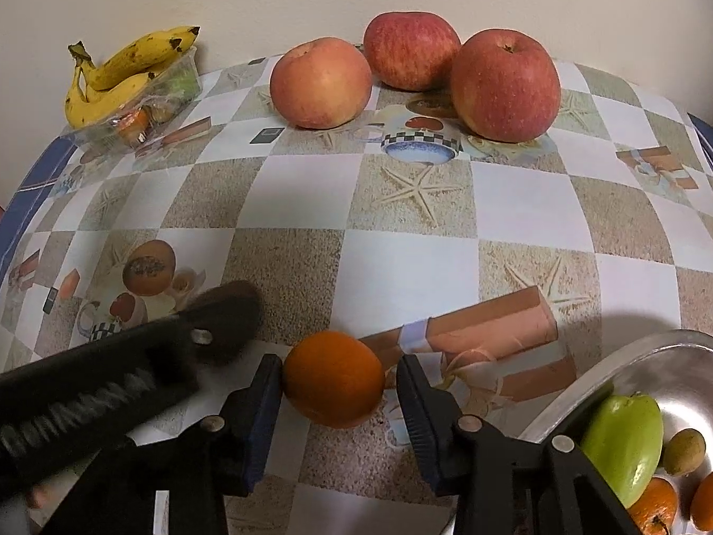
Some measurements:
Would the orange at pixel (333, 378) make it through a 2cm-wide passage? no
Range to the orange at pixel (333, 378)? ~10.2cm
